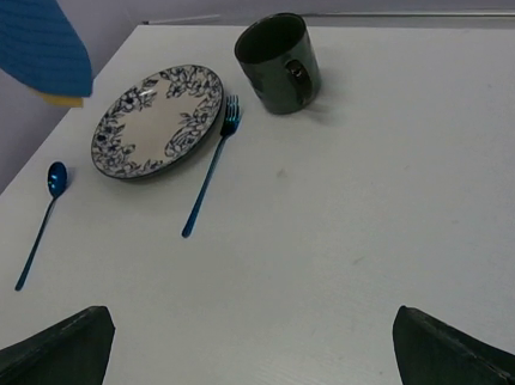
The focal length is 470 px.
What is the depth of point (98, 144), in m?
0.699
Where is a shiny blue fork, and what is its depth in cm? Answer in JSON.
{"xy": [231, 122], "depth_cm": 63.0}
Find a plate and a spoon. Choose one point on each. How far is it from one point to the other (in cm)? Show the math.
Plate: pixel (162, 116), depth ≈ 69.3 cm
Spoon: pixel (58, 173), depth ≈ 69.6 cm
Offset in the image plane ≈ 17.6 cm
Depth offset = 69.6 - 69.3 = 0.3 cm
Straight-line distance = sqrt(offset in the image plane^2 + depth offset^2) = sqrt(17.6^2 + 0.3^2) = 17.6 cm
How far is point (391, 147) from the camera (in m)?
0.508
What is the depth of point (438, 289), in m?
0.407
